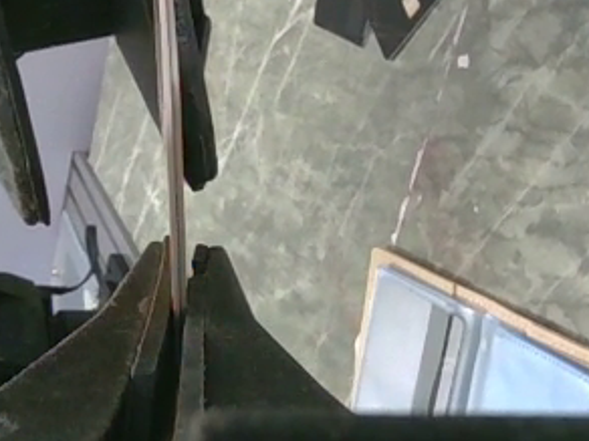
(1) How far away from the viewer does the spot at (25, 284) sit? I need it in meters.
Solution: The distance between the lens and the spot at (25, 284) is 0.617m.
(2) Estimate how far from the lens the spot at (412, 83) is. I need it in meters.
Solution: The estimated depth of the spot at (412, 83) from the camera is 0.388m.
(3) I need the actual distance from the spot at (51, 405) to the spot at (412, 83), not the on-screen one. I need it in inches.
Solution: The distance from the spot at (51, 405) to the spot at (412, 83) is 12.9in.
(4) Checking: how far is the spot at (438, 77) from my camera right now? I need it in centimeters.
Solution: The range from the camera to the spot at (438, 77) is 37.2cm.
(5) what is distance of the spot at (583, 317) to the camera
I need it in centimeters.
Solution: The depth of the spot at (583, 317) is 30.0cm.
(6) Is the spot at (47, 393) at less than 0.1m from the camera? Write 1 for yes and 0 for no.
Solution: 1
